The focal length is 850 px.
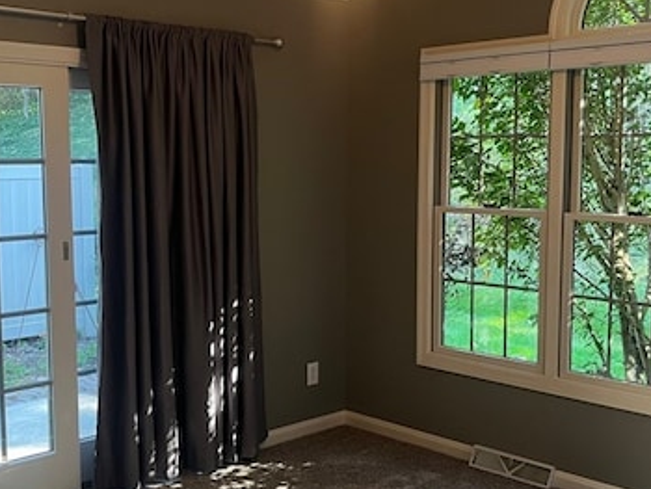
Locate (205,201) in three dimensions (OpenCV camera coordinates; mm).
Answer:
(-564, -201, 4018)

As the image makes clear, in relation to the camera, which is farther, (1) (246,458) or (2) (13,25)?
(1) (246,458)

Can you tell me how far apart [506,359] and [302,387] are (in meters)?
1.17

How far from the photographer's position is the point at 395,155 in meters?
4.60

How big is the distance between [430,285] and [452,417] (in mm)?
693

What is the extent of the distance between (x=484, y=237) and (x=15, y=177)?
2.24 metres

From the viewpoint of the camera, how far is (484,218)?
4305mm

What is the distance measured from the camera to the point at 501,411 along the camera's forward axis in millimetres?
4216

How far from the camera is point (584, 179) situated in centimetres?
390

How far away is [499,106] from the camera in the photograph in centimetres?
419

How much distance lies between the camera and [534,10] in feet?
12.9

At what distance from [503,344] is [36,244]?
2263 mm

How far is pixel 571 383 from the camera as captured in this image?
12.9ft

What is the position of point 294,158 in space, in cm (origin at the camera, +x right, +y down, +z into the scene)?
(-16, -46, 457)

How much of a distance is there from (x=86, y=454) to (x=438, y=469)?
1683 mm

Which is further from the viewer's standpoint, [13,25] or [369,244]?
[369,244]

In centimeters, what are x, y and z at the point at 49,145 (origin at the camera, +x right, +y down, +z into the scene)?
(-116, -42, 360)

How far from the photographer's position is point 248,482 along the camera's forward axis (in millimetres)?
4022

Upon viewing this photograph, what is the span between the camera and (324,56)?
465cm

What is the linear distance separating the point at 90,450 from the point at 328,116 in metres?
2.14

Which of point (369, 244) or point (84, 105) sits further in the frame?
point (369, 244)
